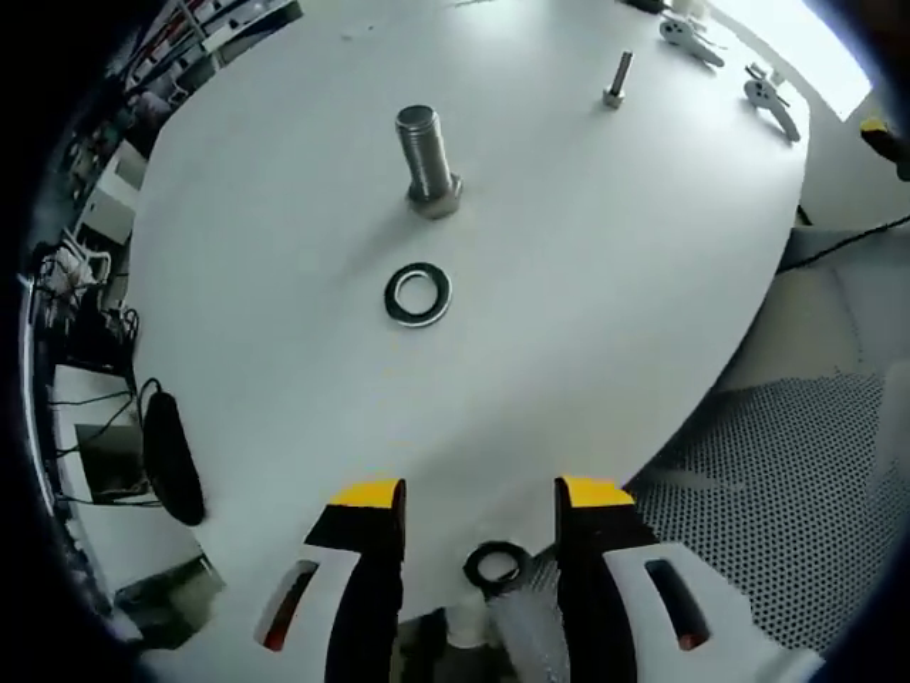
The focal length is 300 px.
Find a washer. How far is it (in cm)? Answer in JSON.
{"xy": [428, 271], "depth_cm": 15.5}
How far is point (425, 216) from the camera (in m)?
0.162
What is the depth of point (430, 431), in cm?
14.6
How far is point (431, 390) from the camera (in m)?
0.149
